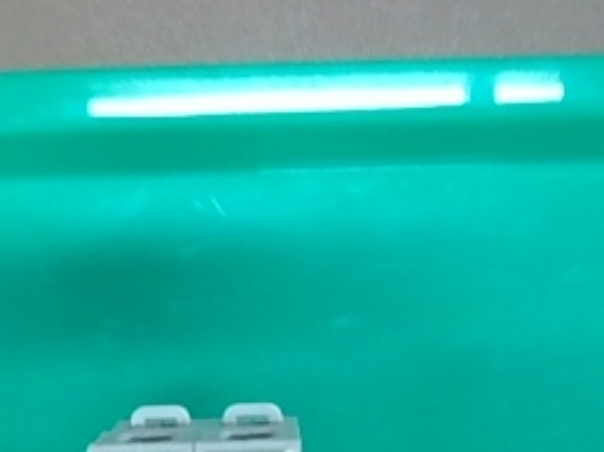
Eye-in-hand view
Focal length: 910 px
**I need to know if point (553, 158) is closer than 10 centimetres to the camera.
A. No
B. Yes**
A. No

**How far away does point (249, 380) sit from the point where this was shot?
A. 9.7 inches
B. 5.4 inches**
A. 9.7 inches

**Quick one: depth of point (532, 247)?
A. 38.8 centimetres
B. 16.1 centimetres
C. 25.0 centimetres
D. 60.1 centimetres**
C. 25.0 centimetres

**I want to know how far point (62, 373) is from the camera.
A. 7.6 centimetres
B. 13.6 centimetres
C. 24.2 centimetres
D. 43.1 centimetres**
C. 24.2 centimetres

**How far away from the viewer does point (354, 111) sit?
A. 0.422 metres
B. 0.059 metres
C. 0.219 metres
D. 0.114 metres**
C. 0.219 metres

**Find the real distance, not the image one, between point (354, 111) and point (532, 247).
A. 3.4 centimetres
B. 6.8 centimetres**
B. 6.8 centimetres

